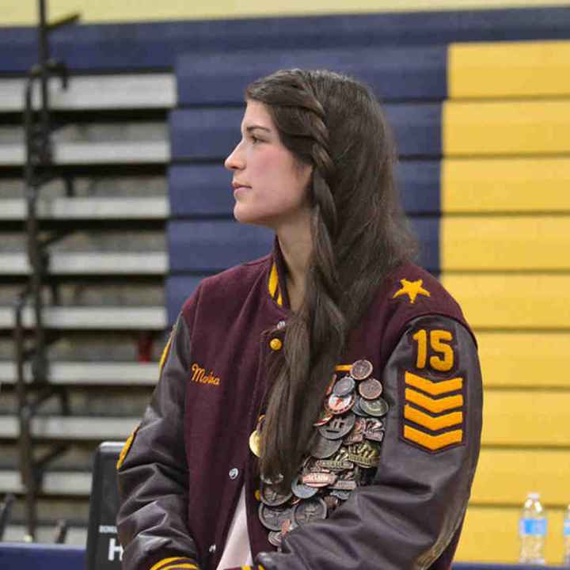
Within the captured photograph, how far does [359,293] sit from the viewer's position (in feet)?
11.1

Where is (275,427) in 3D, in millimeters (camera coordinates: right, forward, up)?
(-13, 3316, -198)

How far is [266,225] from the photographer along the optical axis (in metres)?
3.62

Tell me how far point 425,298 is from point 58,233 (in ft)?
24.3

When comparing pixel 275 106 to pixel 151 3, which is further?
pixel 151 3

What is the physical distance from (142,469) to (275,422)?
1.19 ft

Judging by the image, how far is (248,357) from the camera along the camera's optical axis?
3541 millimetres

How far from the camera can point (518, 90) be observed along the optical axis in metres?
9.64

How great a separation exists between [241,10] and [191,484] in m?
7.01

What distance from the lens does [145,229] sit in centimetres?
1059

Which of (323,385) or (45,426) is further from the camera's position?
(45,426)

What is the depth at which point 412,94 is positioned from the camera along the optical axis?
979 cm

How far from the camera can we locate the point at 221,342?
3.63m

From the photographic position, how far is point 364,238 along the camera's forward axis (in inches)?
135

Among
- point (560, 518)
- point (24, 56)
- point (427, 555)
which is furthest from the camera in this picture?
point (24, 56)

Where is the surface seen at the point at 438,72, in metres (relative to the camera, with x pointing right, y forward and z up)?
(0.62, 9.71, 0.87)

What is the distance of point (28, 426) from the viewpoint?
32.4ft

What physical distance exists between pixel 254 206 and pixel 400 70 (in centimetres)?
634

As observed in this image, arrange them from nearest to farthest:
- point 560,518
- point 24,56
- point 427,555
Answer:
point 427,555, point 560,518, point 24,56

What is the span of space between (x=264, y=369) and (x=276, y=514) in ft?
0.85

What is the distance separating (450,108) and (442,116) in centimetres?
5

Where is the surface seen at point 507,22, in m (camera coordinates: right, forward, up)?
(0.91, 9.78, 1.08)
